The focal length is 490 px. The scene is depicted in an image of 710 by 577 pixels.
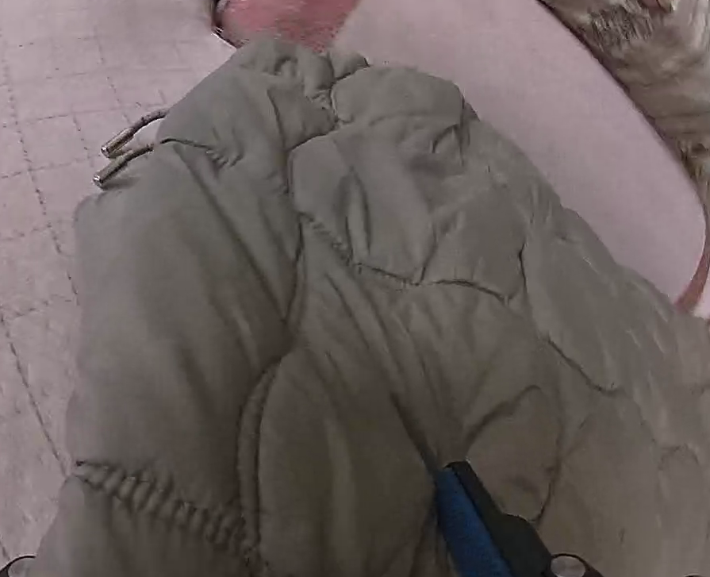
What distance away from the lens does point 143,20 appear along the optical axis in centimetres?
32.5

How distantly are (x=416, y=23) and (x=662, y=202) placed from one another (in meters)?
0.42

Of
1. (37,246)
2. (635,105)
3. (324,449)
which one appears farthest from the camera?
(635,105)

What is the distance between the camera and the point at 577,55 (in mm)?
435

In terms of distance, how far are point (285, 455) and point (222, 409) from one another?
0.69 inches

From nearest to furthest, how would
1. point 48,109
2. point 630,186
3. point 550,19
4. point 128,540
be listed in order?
point 128,540 < point 48,109 < point 550,19 < point 630,186

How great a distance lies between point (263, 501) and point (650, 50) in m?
0.63

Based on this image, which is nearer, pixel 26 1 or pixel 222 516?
pixel 222 516

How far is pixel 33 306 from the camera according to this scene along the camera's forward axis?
6.59 inches

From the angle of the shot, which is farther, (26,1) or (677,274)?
(677,274)

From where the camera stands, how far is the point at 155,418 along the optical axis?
88 mm

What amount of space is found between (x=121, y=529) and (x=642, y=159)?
0.64 metres

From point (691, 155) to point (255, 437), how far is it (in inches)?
27.32

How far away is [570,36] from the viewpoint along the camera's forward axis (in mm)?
422

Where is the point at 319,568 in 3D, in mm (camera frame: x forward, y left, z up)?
(91, 6, -59)

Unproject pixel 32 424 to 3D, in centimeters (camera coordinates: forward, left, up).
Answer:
(14.4, 11.6, -4.7)

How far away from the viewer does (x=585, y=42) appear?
1.407 feet

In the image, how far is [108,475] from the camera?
76mm

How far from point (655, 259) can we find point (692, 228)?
84 millimetres

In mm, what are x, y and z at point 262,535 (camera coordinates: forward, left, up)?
(87, 18, -49)

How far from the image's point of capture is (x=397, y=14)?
1.302 feet

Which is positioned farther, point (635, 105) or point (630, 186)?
point (630, 186)

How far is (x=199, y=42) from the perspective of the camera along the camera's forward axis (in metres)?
0.36
